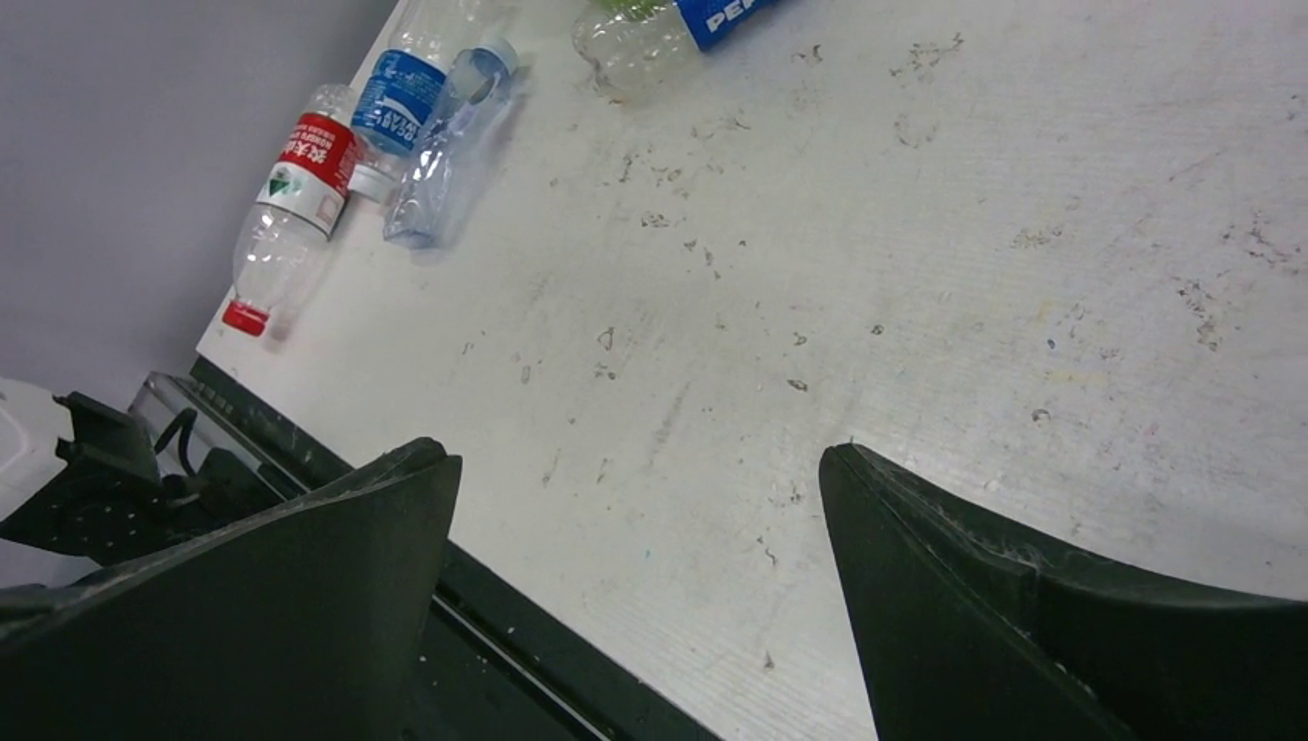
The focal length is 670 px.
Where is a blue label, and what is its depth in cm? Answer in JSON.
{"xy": [401, 88], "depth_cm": 52.5}
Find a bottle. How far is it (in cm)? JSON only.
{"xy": [292, 216], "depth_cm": 55.5}
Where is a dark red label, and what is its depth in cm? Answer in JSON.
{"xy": [320, 147], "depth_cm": 56.1}
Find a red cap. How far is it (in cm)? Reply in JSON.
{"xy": [242, 317], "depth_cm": 54.8}
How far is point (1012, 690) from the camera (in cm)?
7.4
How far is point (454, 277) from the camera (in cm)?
48.7
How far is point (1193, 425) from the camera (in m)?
0.241
